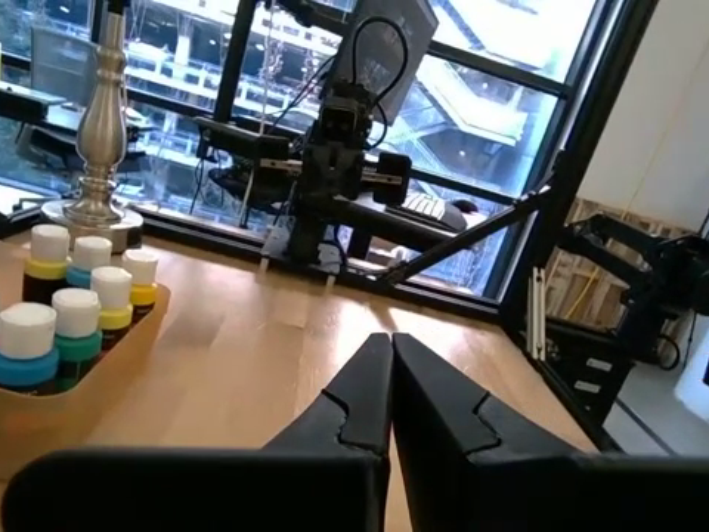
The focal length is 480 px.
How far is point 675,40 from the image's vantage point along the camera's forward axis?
286.0 centimetres

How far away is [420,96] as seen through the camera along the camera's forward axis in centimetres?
338.0

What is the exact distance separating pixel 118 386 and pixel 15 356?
109 millimetres

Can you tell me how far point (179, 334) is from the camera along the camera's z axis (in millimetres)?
479

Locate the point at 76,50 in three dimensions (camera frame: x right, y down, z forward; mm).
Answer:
(-1624, -1253, 2734)

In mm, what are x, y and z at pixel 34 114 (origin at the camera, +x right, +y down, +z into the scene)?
(-1194, -565, 1744)

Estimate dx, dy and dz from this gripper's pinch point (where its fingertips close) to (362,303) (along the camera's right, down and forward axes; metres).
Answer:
(0.004, 0.037, 0.614)

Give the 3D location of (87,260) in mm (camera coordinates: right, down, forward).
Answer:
(-211, -4, 371)

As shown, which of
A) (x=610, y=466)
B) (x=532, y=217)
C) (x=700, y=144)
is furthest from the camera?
(x=700, y=144)

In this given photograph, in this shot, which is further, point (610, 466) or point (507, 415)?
point (507, 415)

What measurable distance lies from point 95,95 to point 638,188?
11.238ft

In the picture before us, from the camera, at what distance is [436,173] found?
3.513m

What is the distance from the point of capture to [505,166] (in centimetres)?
348.7

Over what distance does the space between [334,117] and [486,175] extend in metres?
3.125

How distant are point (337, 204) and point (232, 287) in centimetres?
21.6

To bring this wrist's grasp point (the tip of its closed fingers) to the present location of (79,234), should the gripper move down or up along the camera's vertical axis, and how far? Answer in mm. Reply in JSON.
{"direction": "up", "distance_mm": 60}

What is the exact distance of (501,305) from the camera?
2.661 feet

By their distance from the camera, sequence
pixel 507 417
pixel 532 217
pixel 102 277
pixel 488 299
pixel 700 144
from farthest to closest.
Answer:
pixel 700 144 → pixel 488 299 → pixel 532 217 → pixel 102 277 → pixel 507 417

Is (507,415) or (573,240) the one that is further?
(573,240)

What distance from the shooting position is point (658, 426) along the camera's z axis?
2678 mm

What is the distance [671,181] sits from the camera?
10.317 feet

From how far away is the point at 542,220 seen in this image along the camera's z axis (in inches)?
30.15

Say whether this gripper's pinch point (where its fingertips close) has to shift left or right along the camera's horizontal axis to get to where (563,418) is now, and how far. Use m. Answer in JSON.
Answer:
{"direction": "right", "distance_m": 0.234}

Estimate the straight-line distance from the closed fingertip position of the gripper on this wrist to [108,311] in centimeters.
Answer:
28.3

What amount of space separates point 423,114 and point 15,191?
2.777 m

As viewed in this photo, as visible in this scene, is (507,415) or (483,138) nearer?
(507,415)

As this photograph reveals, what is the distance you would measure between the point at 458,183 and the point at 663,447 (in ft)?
6.706
